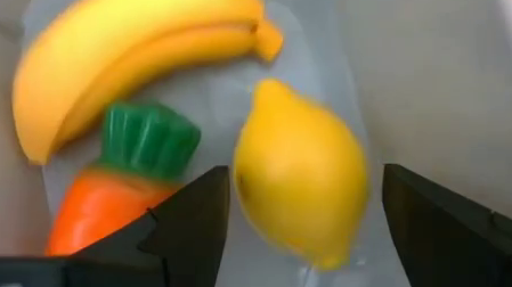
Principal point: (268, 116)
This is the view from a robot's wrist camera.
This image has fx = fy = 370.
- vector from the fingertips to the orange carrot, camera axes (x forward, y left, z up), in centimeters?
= [-1.1, 5.7, -0.6]
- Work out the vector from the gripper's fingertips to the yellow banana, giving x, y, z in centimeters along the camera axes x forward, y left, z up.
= [0.3, 5.6, 4.3]
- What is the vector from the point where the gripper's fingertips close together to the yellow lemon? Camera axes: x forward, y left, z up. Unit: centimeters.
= [-0.7, 0.2, 0.3]
